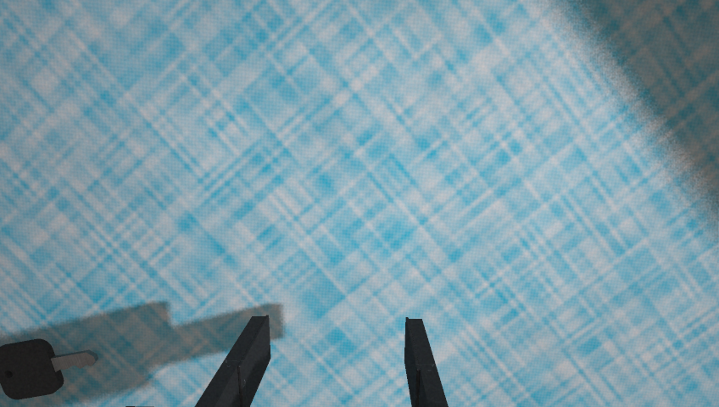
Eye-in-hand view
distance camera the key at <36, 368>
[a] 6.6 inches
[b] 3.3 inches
a
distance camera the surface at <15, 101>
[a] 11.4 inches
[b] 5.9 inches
b
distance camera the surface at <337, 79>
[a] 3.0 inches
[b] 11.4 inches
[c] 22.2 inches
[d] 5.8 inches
d
